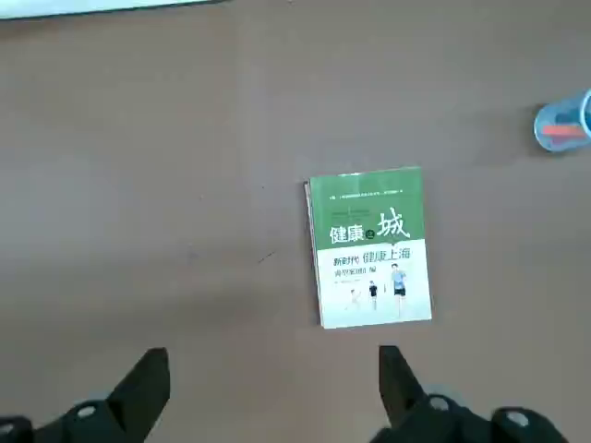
the book depth value (centimeters): 55.4
true width of the book (centimeters): 17.6
